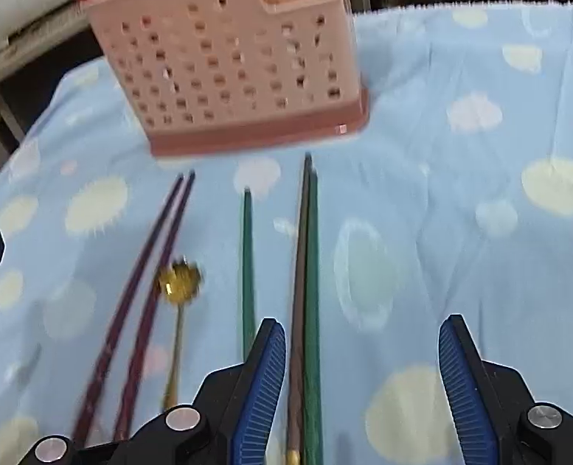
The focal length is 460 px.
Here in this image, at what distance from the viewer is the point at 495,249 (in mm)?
227

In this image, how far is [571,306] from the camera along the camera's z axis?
191 millimetres

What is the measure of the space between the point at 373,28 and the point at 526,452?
0.419m

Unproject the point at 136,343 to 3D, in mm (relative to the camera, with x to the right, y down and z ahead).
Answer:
(-89, 64, 253)

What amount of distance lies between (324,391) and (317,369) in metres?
0.012

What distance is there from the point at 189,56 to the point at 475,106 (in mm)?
210

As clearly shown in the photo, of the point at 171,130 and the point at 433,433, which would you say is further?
the point at 171,130

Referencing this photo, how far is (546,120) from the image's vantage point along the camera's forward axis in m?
0.281

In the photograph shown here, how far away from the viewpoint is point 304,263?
0.847 feet

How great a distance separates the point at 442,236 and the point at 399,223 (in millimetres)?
27

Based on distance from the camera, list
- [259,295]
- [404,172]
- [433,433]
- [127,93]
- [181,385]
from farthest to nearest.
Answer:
[127,93] > [404,172] > [259,295] > [181,385] > [433,433]

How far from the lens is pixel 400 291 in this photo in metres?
0.230

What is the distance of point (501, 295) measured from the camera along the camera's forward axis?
0.688 feet

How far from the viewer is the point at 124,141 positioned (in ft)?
1.344

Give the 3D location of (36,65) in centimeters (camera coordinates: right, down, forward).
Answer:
(-42.9, -26.8, 64.8)

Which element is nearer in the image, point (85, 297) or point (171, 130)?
point (85, 297)

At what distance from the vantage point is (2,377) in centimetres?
26.4

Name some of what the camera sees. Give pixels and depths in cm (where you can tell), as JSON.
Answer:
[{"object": "single green chopstick", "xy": [248, 331]}, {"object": "pink perforated utensil holder", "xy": [230, 56], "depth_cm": 29.1}, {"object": "gold spoon", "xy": [179, 298], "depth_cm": 26.6}]
